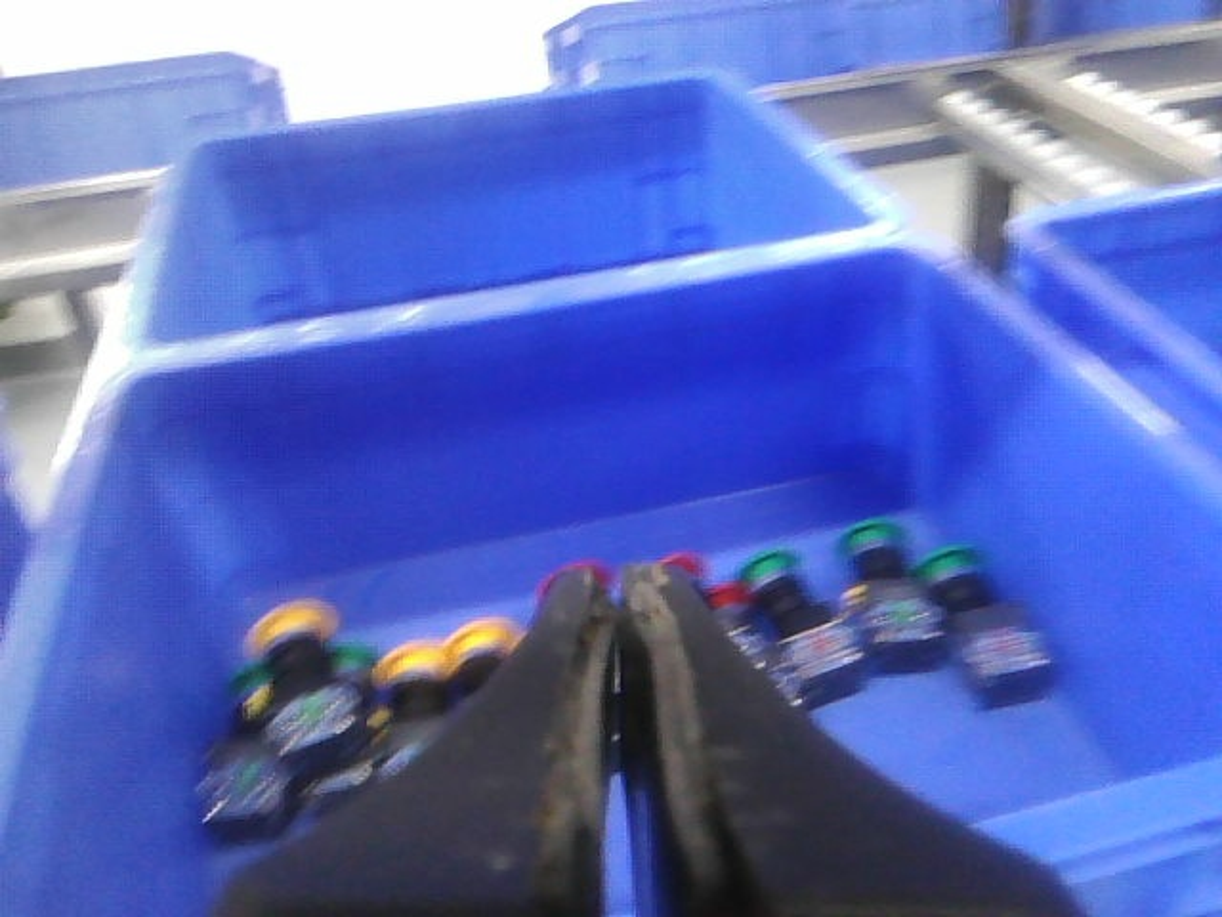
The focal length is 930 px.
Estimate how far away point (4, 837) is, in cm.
26.5
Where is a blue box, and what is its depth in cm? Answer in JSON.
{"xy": [308, 220], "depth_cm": 74.8}
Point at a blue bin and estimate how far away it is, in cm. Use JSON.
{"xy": [757, 39], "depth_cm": 149.9}
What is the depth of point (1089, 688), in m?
0.42
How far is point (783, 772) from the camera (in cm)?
7.4
